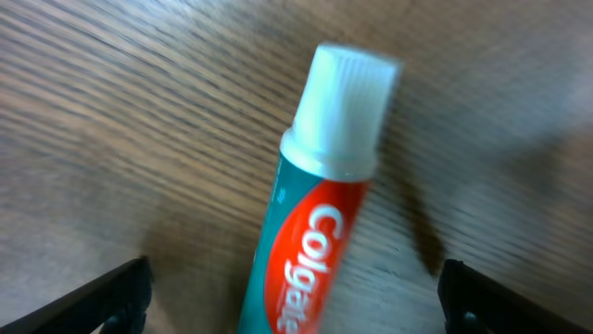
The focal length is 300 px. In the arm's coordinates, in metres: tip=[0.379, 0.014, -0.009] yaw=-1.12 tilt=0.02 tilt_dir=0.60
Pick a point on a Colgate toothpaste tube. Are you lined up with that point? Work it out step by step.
Colgate toothpaste tube: pixel (328, 144)
Spot straight below the gripper: (293, 274)
Gap right in the image ≈ 0.008 m
Gap up in the image ≈ 0.051 m
Image right, in the arm's axes = (cos(yaw), sin(yaw)) = (cos(-1.12), sin(-1.12)) = (0.436, -0.900)
Image up, in the arm's axes = (-sin(yaw), cos(yaw)) = (0.900, 0.436)
Move = gap right × image right + gap up × image up = 0.008 × (0.436, -0.900) + 0.051 × (0.900, 0.436) = (0.049, 0.015) m
Target = tip + move = (0.379, 0.014) + (0.049, 0.015) = (0.428, 0.029) m
Distance to move = √(0.049² + 0.015²) = 0.051 m
Lined up (within 0.02 m)? 0.051 ≥ 0.02, so no
